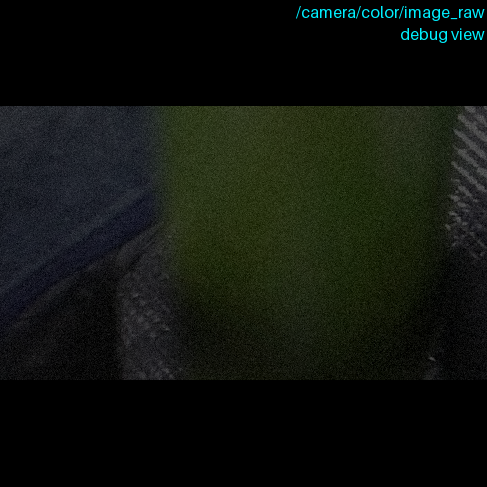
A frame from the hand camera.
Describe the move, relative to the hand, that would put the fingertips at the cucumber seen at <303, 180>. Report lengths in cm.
0.3 centimetres to the right; 3.7 centimetres up; 2.3 centimetres back

